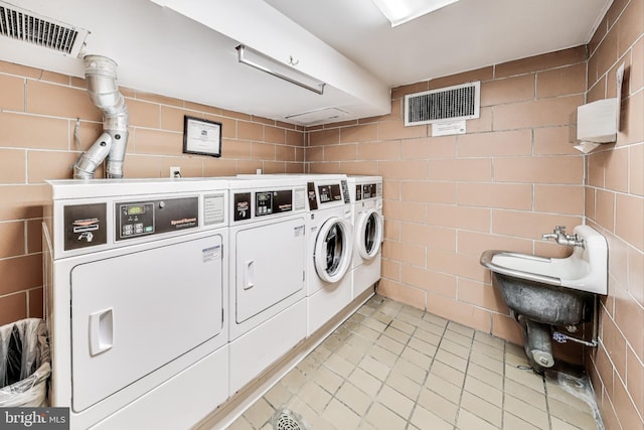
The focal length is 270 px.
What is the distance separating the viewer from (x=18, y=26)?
3.71ft

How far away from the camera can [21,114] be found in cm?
146

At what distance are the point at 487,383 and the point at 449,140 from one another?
6.28ft

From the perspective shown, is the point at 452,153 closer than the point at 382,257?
Yes

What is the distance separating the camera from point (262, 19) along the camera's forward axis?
1383 mm

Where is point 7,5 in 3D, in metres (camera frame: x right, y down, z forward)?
(-1.19, -0.79, 1.01)

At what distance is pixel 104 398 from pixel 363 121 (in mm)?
2905

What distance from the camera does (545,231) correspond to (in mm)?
2033

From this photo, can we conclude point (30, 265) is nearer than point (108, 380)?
No

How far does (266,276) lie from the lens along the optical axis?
1667 mm

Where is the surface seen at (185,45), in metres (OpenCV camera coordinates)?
(-0.68, -0.84, 1.33)

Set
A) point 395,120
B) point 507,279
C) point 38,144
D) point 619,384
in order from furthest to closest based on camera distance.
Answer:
point 395,120 > point 507,279 > point 38,144 > point 619,384

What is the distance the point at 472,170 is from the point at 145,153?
2.64 m

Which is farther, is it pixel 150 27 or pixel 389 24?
pixel 389 24

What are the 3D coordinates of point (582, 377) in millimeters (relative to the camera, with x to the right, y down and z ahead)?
(1783, 1111, 1833)

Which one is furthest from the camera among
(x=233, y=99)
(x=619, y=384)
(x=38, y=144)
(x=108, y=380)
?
(x=233, y=99)

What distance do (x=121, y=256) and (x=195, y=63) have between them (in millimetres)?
1139

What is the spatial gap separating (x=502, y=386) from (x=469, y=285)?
2.70ft

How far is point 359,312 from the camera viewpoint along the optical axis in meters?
2.71

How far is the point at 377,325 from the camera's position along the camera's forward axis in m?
2.47

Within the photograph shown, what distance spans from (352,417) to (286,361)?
22.8 inches

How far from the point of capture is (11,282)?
4.84ft

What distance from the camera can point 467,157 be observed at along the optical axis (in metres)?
2.35
